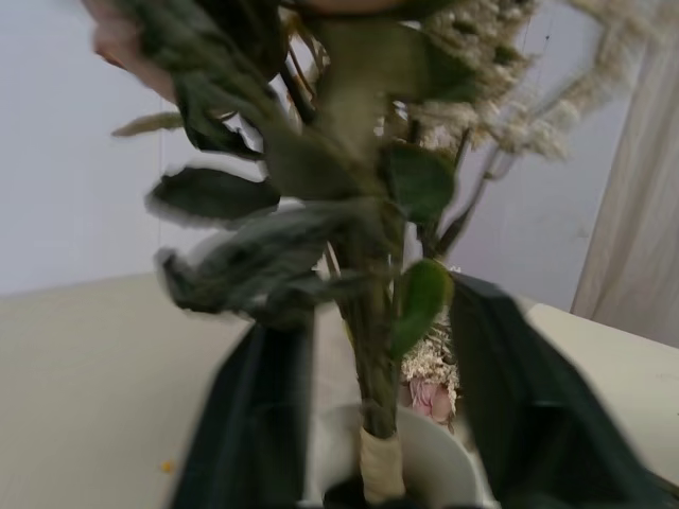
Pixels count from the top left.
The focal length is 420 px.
> i need the depth for the point at 639,150
Use cm. Just the number.
101.5
> Tell me the distance between the camera and the point at 663,127. Use cm. Just the number.
99.1
> What's the camera's distance to the point at 276,331? Use cm. Just the number.
8.1
> Depth to the point at 616,205, please. Use cm. Just the number.
106.8
> distance from camera to the point at 360,97? Use cm. Just the number.
9.1
